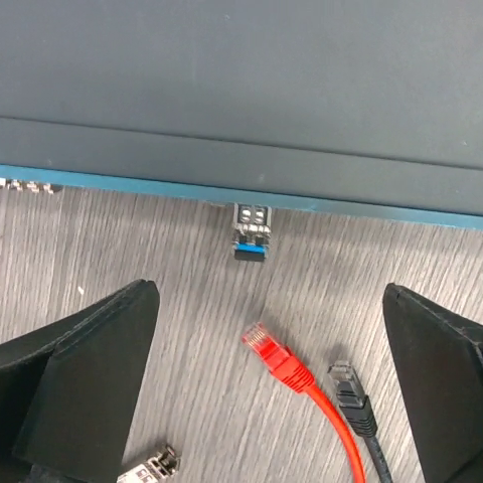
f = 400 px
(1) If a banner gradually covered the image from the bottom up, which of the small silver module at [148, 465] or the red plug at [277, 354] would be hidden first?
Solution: The small silver module.
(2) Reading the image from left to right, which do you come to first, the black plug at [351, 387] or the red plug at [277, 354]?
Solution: The red plug.
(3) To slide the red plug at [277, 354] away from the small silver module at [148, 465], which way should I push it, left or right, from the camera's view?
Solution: Right.
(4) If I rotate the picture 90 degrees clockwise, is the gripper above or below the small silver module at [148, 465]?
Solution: Below.
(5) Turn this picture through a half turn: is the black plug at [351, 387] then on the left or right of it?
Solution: Left.
